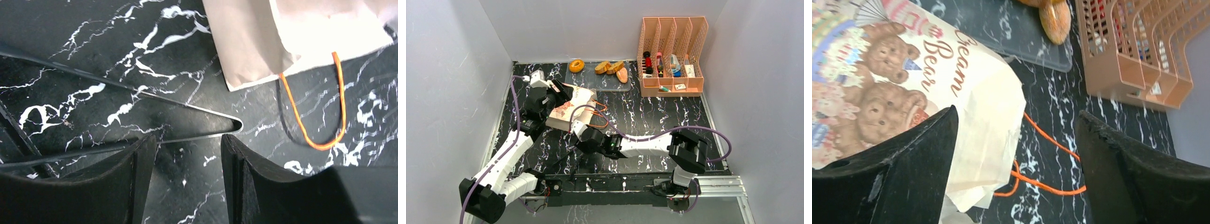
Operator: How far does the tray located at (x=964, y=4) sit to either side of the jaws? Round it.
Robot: 4 inches left
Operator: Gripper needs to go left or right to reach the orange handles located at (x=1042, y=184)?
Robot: Right
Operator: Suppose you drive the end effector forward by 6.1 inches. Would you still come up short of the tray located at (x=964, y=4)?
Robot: Yes
